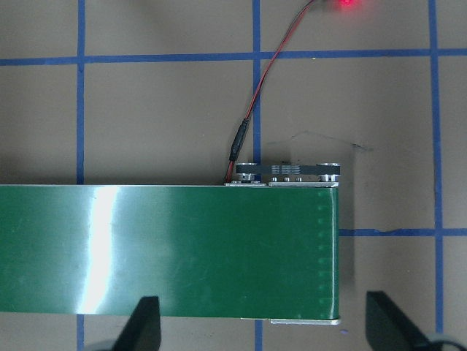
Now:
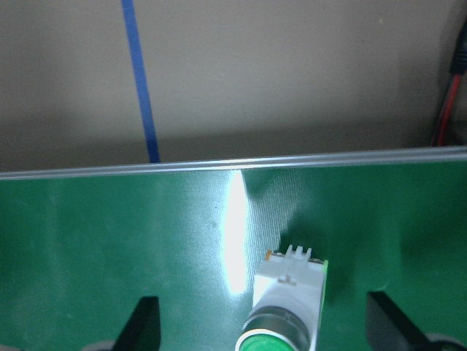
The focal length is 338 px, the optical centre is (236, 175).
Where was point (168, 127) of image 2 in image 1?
[92, 171]
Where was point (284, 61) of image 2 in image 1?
[160, 145]
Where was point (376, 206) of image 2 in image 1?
[188, 206]
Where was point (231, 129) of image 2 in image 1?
[129, 175]
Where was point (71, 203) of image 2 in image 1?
[29, 202]
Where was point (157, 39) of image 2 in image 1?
[95, 124]
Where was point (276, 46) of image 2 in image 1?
[157, 138]
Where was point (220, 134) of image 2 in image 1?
[122, 177]
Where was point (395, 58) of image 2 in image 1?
[209, 151]
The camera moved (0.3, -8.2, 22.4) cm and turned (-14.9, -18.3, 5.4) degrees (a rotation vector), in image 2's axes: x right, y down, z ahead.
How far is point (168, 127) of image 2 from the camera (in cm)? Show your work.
Same point in image 1: (92, 171)
Lens distortion: small
With the camera's turn undone = (92, 171) rotated by (14.9, 18.3, -5.4) degrees = (202, 92)
Disparity in y = 92 − 127 = -35 px
Pixels from centre = 92 − 175 = -83 px
Depth = (focal length × move down − pixels from centre × move ahead) / disparity = (338 × (-8.2) − (-83) × 22.4) / (-35) = (-2771.6 − (-1859.2)) / (-35) = -912.4 / (-35) = 26.1 cm
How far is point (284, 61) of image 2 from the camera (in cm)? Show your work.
Same point in image 1: (160, 145)
Lens distortion: small
With the camera's turn undone = (160, 145) rotated by (14.9, 18.3, -5.4) degrees = (262, 56)
Disparity in x = 262 − 284 = -22 px
Pixels from centre = 262 − 236 = 26 px
Depth = (focal length × move right − pixels from centre × move ahead) / disparity = (338 × 0.3 − 26 × 22.4) / (-22) = (101.4 − 582.4) / (-22) = -481 / (-22) = 21.9 cm
